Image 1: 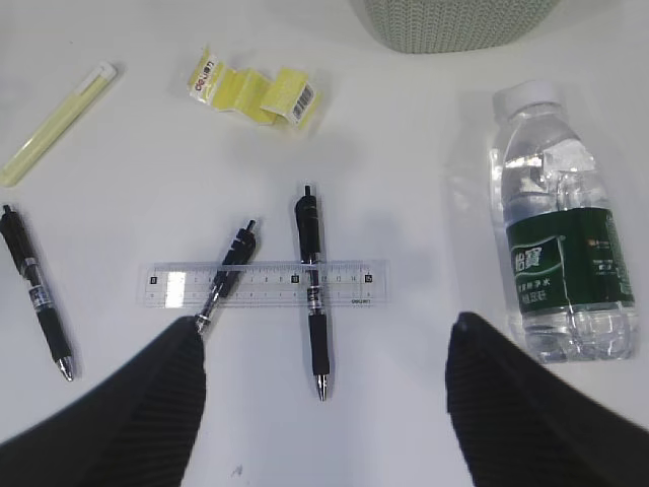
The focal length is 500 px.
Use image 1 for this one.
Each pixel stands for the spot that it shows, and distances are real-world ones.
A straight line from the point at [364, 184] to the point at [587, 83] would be 17.9cm long.
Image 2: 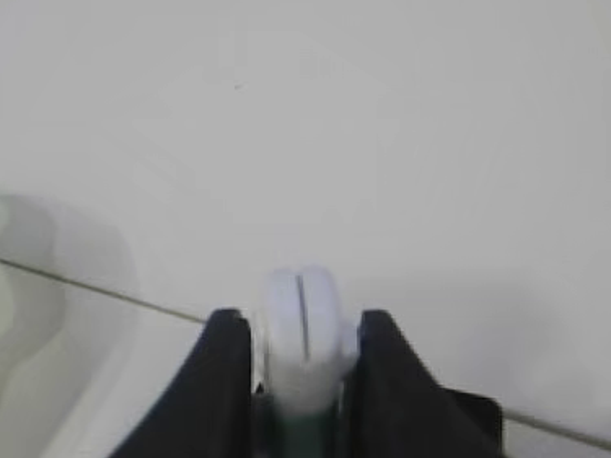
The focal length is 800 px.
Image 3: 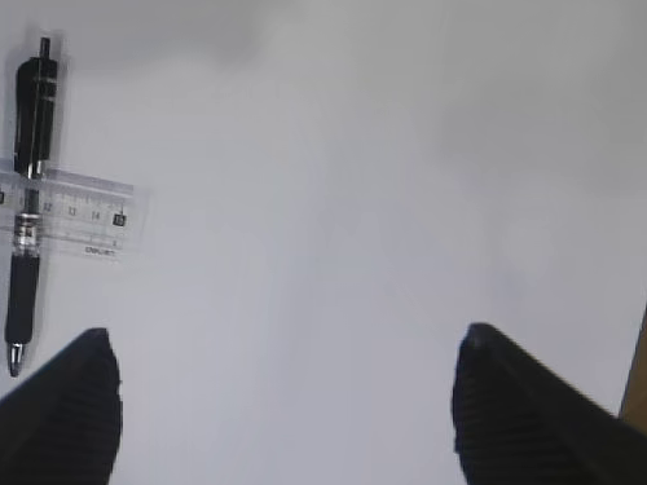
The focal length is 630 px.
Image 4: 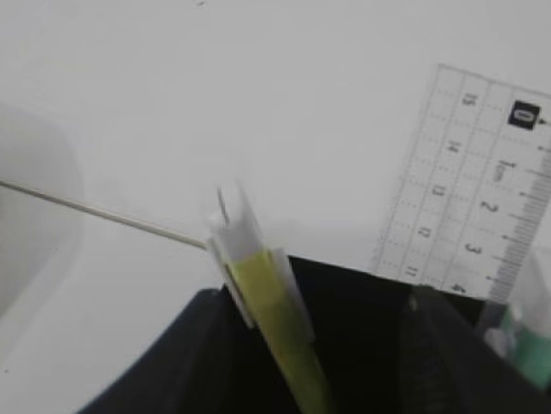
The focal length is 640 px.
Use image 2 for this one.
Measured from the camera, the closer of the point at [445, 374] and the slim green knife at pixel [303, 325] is the slim green knife at pixel [303, 325].
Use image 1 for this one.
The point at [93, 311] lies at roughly 36.2cm from the camera.
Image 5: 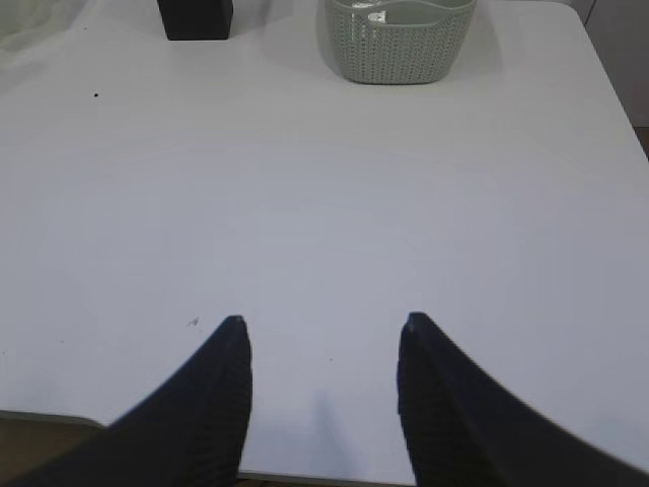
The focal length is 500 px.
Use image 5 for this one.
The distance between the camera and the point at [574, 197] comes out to 44.3cm.
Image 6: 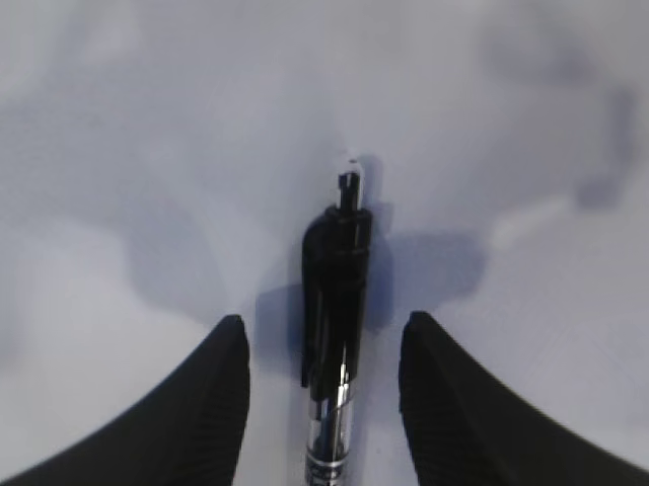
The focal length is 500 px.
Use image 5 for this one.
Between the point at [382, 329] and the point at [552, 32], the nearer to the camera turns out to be the point at [382, 329].
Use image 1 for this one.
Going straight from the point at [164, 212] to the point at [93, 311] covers 8.7cm.
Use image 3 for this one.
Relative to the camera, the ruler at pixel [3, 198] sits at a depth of 26.5cm.
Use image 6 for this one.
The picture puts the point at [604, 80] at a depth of 11.4cm.
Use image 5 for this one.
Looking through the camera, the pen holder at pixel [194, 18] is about 58.6cm away.
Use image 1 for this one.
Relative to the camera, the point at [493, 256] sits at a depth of 34.1cm.
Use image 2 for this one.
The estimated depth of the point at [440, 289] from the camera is 39.1cm.
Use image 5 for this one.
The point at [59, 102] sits 53.3cm from the camera.
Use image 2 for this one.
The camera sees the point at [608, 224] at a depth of 39.7cm.
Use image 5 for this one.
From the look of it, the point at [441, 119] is 51.0cm from the camera.
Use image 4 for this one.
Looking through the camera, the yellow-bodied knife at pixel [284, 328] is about 14.2cm away.
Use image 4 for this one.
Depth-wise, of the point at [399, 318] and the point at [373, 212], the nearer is the point at [399, 318].
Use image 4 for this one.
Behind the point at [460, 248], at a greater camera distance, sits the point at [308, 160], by 18.0cm.
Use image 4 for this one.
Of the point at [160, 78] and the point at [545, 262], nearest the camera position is the point at [545, 262].
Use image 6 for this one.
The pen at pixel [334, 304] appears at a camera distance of 11.8cm.
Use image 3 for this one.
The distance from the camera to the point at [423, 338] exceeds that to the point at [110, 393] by 23.9cm.
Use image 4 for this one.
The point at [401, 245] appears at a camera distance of 13.4cm.
